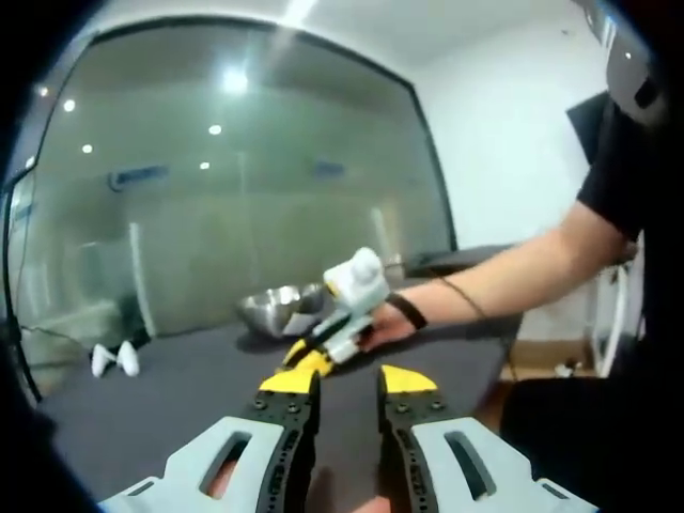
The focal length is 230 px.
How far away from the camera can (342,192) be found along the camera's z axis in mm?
999

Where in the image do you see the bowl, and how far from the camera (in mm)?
(280, 308), 370 mm

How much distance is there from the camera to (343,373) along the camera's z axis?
0.902 ft

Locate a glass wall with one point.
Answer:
(235, 192)

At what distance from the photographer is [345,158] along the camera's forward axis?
1019mm

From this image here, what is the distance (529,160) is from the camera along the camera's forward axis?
3.333 ft

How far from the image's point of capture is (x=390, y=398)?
0.07m

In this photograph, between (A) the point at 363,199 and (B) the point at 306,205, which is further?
(A) the point at 363,199

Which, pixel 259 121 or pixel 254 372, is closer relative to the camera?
pixel 254 372

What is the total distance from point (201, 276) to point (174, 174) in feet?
1.19

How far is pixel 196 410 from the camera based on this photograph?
186mm

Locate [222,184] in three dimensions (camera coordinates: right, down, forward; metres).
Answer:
(-0.440, -0.264, 0.671)

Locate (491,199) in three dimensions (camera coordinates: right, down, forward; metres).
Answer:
(0.985, -0.421, 1.307)

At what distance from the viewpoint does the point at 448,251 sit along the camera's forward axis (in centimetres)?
153.5

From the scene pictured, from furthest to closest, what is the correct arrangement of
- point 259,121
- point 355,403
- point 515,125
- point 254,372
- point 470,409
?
point 515,125
point 259,121
point 254,372
point 355,403
point 470,409

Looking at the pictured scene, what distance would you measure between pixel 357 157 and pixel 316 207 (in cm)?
38.3

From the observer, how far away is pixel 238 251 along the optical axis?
2.329 feet

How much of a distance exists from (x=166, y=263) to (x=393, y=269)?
1.02 m

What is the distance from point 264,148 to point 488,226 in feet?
4.78
